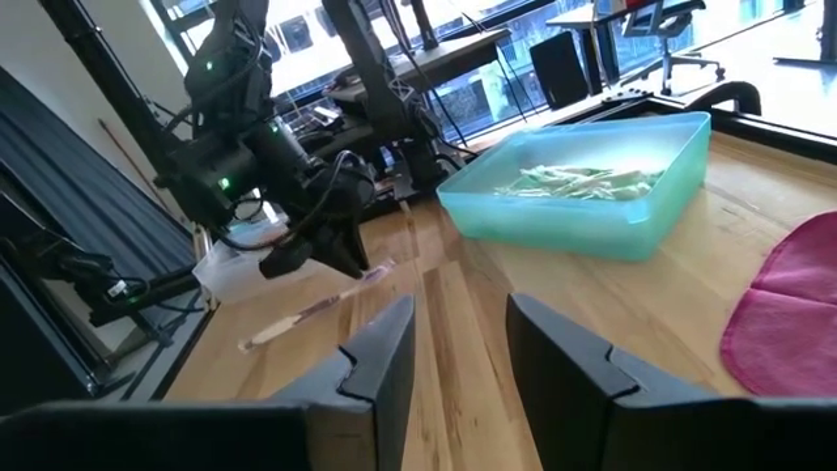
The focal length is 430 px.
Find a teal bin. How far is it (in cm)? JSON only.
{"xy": [615, 229], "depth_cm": 37.1}
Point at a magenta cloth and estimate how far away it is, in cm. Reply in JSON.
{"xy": [780, 334], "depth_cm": 26.8}
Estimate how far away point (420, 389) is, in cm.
34.4
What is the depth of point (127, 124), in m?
0.599
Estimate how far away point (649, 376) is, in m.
0.064
